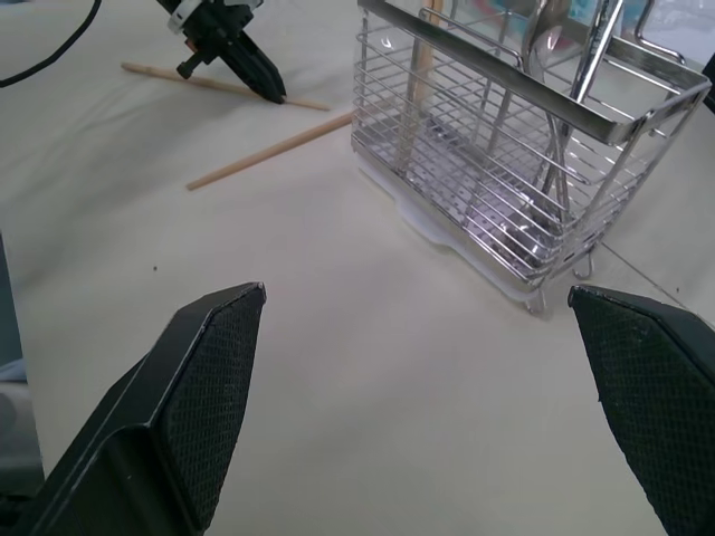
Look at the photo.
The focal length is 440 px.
Prompt: What's the spatial distance between the point at column 656, row 415 and the point at column 241, row 60?
A) 200 mm B) 437 mm C) 951 mm D) 92 mm
Response: B

Prompt: The point at column 447, row 264 — depth?
A) 37 mm B) 315 mm C) 154 mm D) 75 mm
Response: B

Prompt: Could you check if the point at column 656, row 415 is closer to the camera than 50 mm?
A) Yes B) No
Response: B

Prompt: I'd like to know the distance between the point at column 533, row 190 and the point at column 418, row 248.
A) 98 mm B) 49 mm C) 24 mm D) 195 mm
Response: A

Prompt: Along the viewing direction, how far away is the point at column 648, row 252?
A) 1316 mm B) 659 mm C) 165 mm D) 330 mm
Response: D

